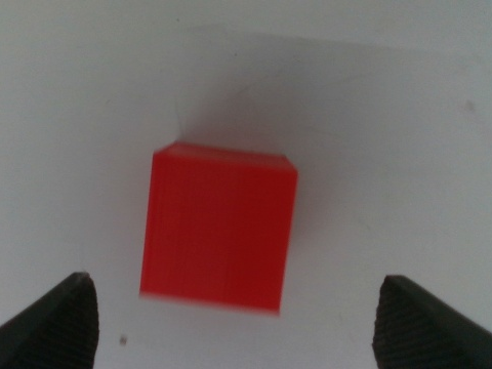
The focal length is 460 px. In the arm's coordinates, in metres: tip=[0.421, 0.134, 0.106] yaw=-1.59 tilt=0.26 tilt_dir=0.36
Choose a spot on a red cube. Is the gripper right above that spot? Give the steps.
Red cube: at (219, 228)
Where the gripper would land: (243, 258)
Error right in the image ≈ -0.008 m
Error up in the image ≈ 0.011 m
Image right, in the arm's axes = (cos(yaw), sin(yaw)) = (cos(-1.59), sin(-1.59)) = (-0.019, -1.000)
Image up, in the arm's axes = (-sin(yaw), cos(yaw)) = (1.000, -0.019)
Move = error right × image right + error up × image up = -0.008 × (-0.019, -1.000) + 0.011 × (1.000, -0.019) = (0.011, 0.008) m
Goal = tip + move = (0.421, 0.134) + (0.011, 0.008) = (0.432, 0.142) m
Length of the move = √(0.011² + 0.008²) = 0.014 m
Lined up (within 0.02 m)? 0.014 < 0.02, so yes
